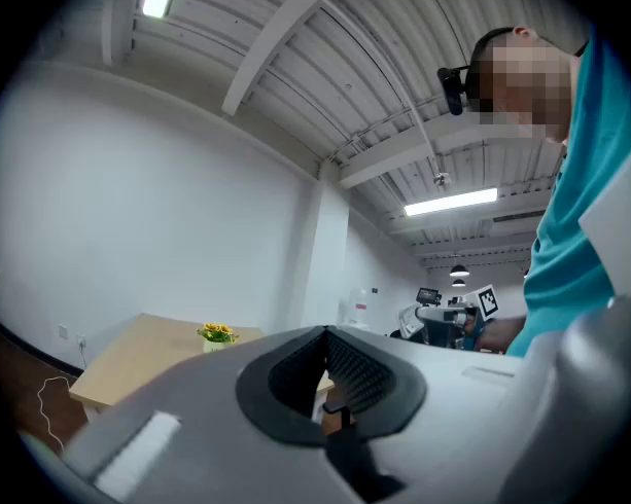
### am i right that the spot at x=255, y=151 is further from camera than the flowers at x=216, y=333
[A] Yes
[B] No
[A] Yes

### What is the direct line distance between the flowers at x=216, y=333 and the spot at x=404, y=138?
[A] 1.23 m
[B] 2.22 m
[B] 2.22 m

### What distance separates the spot at x=360, y=254 from the camera?
[A] 2.50 m
[B] 1.75 m
[C] 3.58 m
[D] 1.22 m
[A] 2.50 m

### Is the spot at x=446, y=263 or is the spot at x=410, y=131 the farther one from the camera?
[A] the spot at x=410, y=131
[B] the spot at x=446, y=263
[B] the spot at x=446, y=263

